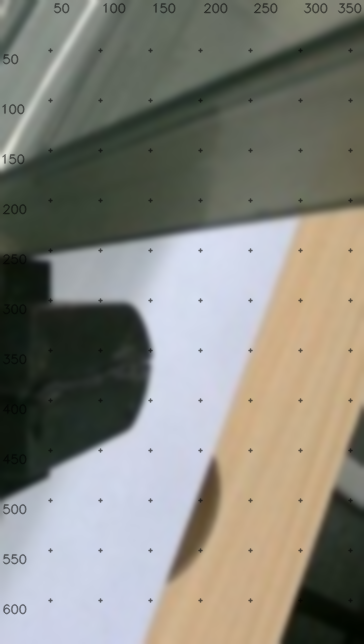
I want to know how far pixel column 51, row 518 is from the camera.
17.1 centimetres.
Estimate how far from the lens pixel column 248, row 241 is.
21.0 centimetres.
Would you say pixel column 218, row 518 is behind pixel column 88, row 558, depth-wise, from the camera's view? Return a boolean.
True
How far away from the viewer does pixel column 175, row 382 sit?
19.5 centimetres.
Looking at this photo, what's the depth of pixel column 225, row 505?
25.0 centimetres.
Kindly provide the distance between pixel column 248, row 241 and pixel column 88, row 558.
9.6 centimetres.
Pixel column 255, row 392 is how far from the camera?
25.5 centimetres.
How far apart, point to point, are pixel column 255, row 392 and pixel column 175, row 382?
6.6 centimetres.
